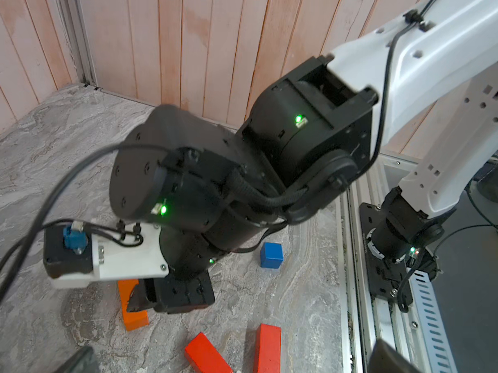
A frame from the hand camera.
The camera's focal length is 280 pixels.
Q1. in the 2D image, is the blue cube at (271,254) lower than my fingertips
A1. No.

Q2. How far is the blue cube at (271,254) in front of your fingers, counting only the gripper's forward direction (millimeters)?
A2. About 295 millimeters.

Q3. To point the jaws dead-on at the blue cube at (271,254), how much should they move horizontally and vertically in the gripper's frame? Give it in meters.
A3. It's 0.06 meters right and 0.19 meters down in the gripper's frame.

